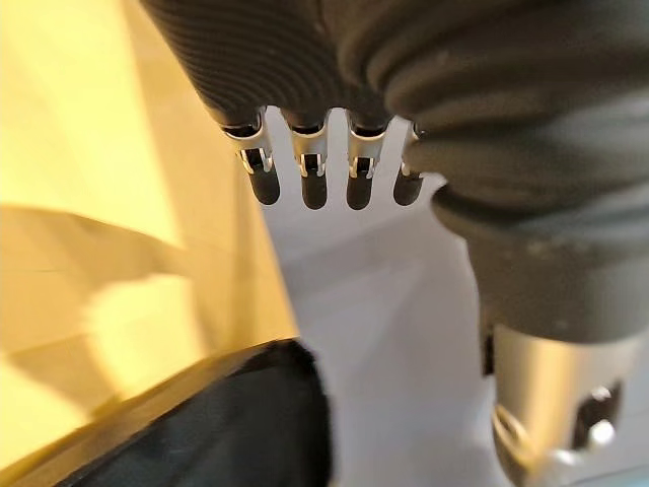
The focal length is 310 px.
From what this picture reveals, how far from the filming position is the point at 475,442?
584mm

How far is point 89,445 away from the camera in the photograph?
12.0 centimetres

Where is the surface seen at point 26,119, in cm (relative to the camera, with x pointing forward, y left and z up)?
(14.6, 15.1, 6.7)

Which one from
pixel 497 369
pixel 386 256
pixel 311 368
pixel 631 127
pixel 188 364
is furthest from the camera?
pixel 386 256

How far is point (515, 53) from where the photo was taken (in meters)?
0.044

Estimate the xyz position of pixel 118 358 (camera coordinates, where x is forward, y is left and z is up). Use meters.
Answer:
(0.154, 0.109, -0.053)

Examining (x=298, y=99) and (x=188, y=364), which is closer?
(x=298, y=99)

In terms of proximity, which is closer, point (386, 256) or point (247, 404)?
point (247, 404)

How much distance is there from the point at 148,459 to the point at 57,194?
133 millimetres

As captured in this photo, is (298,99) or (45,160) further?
(45,160)

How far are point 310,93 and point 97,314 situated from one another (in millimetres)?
150

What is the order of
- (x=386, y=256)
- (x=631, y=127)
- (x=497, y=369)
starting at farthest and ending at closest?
(x=386, y=256), (x=497, y=369), (x=631, y=127)

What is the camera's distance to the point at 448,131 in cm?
5.9

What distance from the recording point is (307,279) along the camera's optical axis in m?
0.653

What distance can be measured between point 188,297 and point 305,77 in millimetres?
176

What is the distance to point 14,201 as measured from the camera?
0.433 ft

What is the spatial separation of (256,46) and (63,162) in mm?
154

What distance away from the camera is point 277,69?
7.4cm

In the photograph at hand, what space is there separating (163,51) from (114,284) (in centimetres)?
22.6

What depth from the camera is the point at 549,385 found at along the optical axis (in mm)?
64

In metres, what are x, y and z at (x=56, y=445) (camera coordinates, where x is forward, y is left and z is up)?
(0.118, 0.111, -0.076)

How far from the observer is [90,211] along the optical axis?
0.538 ft

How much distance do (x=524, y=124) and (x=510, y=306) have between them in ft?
0.114
